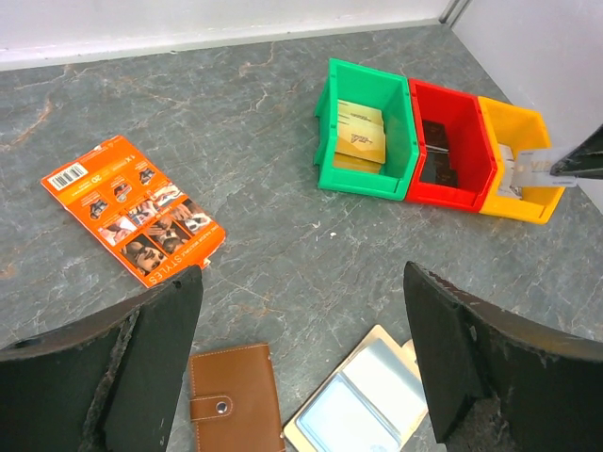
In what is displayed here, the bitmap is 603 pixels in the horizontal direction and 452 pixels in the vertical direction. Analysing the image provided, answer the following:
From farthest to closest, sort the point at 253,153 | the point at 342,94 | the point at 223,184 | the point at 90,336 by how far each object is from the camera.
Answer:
the point at 342,94 → the point at 253,153 → the point at 223,184 → the point at 90,336

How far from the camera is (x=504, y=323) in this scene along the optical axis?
8.6 centimetres

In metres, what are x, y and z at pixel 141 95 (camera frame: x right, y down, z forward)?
(-0.222, -0.177, 0.492)

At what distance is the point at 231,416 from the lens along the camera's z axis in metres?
0.342

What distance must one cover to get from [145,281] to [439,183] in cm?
42.1

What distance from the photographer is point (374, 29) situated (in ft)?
2.314

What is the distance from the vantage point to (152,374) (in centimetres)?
10.0

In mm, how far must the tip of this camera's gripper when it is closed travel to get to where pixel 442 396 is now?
66

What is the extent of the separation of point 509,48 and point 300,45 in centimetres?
43.5

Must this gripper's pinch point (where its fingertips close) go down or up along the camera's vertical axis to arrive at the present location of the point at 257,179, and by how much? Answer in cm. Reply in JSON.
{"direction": "up", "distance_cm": 8.2}

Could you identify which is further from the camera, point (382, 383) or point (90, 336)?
point (382, 383)

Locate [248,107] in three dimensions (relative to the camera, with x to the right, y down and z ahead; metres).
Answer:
(-0.085, -0.172, 0.532)

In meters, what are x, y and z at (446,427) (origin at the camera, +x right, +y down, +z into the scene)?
(0.040, 0.058, 0.105)

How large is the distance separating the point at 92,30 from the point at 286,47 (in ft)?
0.934

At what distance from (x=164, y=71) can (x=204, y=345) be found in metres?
0.384

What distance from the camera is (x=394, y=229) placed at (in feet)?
1.667

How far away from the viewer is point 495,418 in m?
0.078

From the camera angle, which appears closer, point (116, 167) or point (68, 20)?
point (116, 167)

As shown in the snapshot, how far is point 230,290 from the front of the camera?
0.410m

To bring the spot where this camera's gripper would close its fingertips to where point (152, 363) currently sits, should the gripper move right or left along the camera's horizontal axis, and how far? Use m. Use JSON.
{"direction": "left", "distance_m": 0.040}

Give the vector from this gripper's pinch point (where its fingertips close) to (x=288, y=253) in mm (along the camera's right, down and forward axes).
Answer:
(-20, 13, 299)

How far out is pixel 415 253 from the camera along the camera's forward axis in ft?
1.639

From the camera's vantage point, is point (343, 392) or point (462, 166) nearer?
point (343, 392)

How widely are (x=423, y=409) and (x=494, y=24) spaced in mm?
749

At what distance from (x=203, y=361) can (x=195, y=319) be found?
24.5cm

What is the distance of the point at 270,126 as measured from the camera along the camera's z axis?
1.734 ft

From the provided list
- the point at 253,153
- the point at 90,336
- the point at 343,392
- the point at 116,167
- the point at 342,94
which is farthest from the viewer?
the point at 342,94
